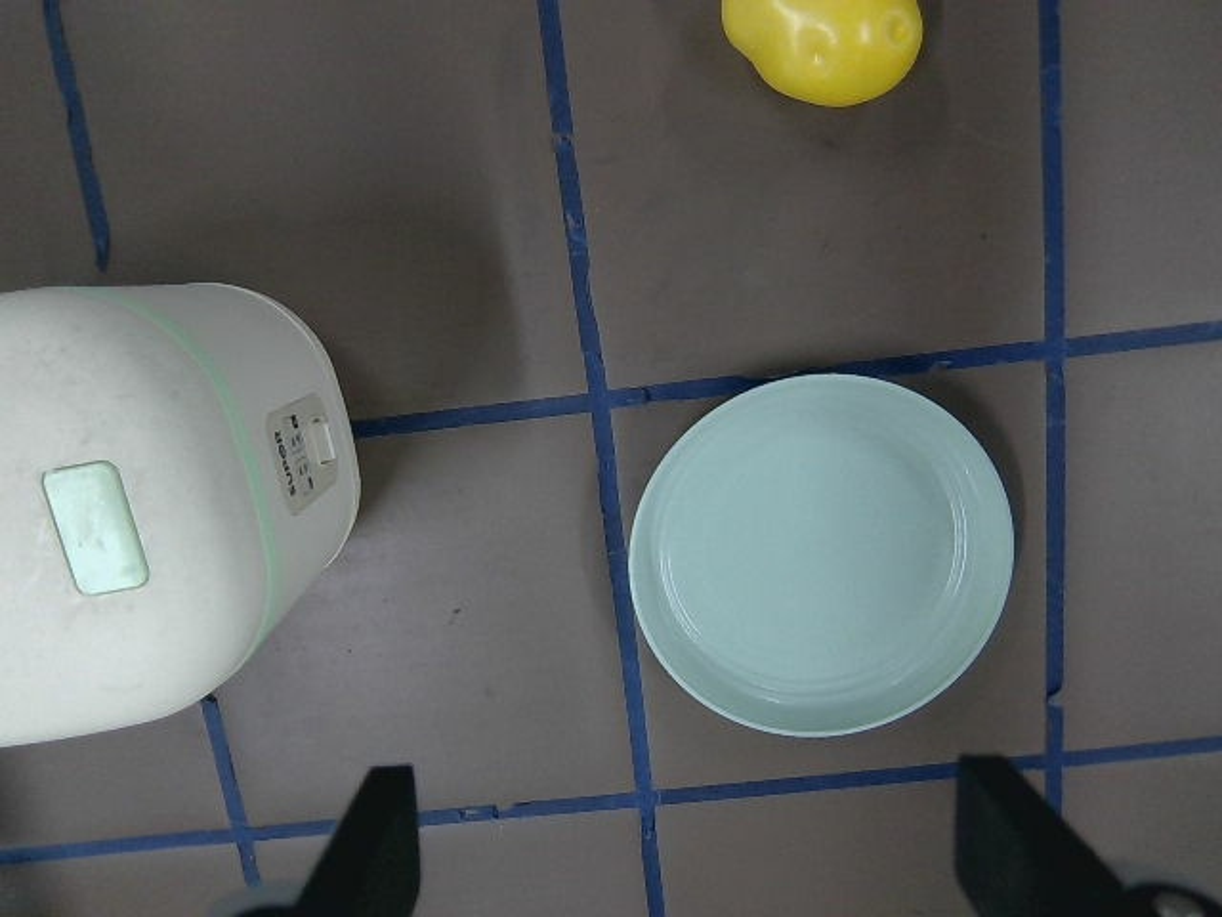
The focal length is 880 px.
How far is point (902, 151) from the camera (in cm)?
43.9
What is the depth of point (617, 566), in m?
0.492
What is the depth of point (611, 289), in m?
0.457
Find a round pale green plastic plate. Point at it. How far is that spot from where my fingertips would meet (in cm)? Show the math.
Where the fingertips would meet: at (682, 784), depth ~ 16.0 cm
Round pale green plastic plate: at (821, 558), depth ~ 48.1 cm
Ahead = object depth - fingertip depth = 48.1 - 16.0 = 32.1 cm
Right of the fingertips ~ 9.8 cm
Down from the fingertips ~ -0.2 cm
Total distance = sqrt(ahead**2 + right**2 + down**2) = sqrt(32.1**2 + 9.8**2 + (-0.2)**2) = 33.6 cm
